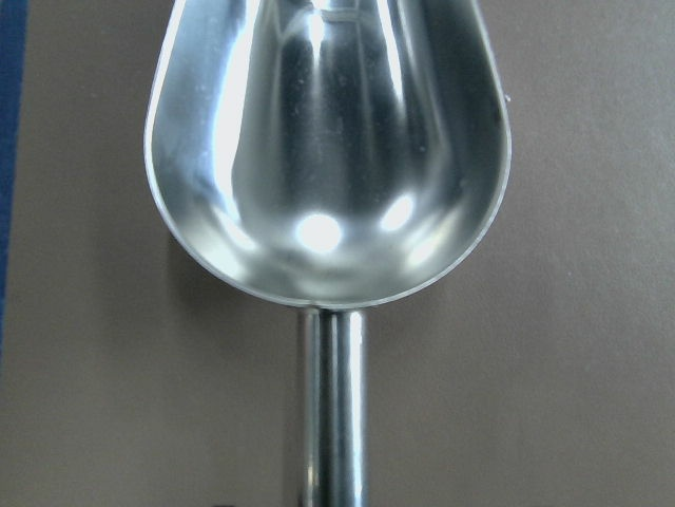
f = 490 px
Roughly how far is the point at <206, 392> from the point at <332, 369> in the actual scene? about 2 inches
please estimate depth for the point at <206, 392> about 7 inches
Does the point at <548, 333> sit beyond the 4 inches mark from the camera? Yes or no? yes
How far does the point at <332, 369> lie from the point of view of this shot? about 6 inches
